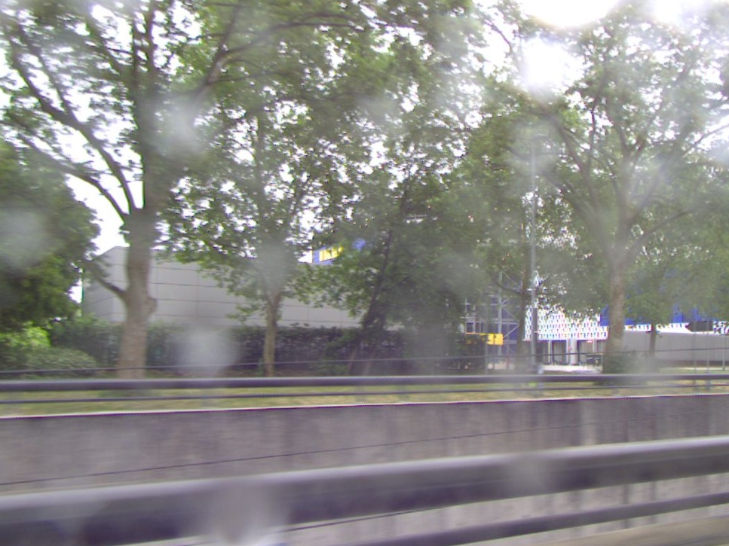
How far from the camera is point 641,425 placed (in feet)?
45.6

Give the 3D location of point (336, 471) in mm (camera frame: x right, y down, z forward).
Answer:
(-401, 2773, 10566)

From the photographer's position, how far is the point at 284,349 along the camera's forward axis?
4598 cm

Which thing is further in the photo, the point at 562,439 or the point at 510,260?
the point at 510,260

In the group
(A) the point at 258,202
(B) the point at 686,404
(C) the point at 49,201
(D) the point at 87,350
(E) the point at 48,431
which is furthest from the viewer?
(D) the point at 87,350

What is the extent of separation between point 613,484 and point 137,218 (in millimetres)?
15475

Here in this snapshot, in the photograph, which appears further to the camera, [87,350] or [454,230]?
[454,230]

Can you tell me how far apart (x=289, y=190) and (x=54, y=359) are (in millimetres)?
14512

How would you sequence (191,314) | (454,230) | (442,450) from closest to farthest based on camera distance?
(442,450)
(454,230)
(191,314)

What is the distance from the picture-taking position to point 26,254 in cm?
2690

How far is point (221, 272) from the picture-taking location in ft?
169

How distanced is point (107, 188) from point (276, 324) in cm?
2045

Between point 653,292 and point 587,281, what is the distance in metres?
6.88

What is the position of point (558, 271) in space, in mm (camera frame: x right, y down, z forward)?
(13951, -47, 53410)

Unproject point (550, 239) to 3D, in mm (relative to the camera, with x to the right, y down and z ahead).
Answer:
(12525, -2103, 50141)

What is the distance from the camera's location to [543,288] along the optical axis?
50.1 m

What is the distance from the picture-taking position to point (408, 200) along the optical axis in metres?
42.8

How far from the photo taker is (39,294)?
33719mm

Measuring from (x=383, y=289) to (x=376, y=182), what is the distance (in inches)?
210

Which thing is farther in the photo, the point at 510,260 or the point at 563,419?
the point at 510,260

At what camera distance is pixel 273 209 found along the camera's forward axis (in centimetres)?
3166

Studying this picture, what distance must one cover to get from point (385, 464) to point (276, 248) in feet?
67.3

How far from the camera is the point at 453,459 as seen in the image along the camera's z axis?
38.3 ft
